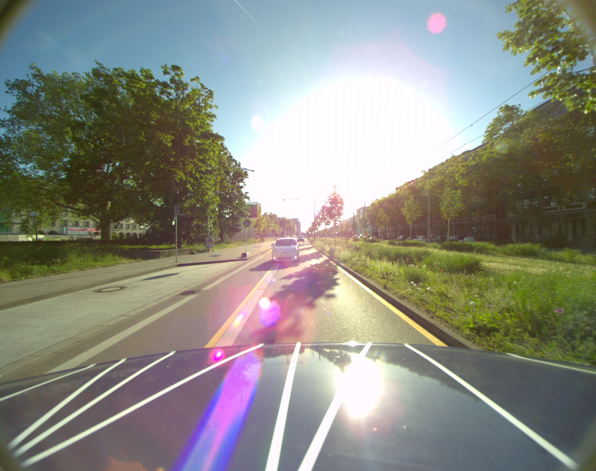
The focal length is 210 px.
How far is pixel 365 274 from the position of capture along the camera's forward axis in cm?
781

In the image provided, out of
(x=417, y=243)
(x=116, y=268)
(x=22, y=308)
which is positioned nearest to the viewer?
(x=22, y=308)

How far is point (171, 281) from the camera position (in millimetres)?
8424

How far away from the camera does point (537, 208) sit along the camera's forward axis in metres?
32.1

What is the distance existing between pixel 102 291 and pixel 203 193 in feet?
43.5

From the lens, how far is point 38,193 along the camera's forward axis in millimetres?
21927

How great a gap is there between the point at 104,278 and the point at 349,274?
955cm

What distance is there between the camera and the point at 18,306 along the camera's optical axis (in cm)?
494

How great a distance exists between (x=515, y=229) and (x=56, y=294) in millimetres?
52792

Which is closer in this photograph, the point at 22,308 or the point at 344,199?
the point at 22,308

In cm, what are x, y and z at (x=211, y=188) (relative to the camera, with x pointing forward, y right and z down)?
(1929, -809, -455)

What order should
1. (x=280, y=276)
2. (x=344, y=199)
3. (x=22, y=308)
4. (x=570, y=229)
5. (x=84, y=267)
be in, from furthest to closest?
(x=570, y=229)
(x=344, y=199)
(x=84, y=267)
(x=280, y=276)
(x=22, y=308)

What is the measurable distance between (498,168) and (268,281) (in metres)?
30.0

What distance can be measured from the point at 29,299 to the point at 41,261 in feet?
14.3

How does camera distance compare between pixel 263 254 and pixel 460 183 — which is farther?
pixel 460 183

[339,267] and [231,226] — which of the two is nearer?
[339,267]

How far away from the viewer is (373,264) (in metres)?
9.59

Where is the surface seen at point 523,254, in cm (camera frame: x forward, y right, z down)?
(1227, 1315, 95)

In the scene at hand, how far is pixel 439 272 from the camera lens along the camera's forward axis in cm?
721

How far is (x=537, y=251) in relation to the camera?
12006 mm

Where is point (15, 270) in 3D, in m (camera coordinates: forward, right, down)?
(7.27, -9.86, 1.14)

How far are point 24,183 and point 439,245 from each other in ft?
136

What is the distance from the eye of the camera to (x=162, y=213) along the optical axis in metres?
16.0
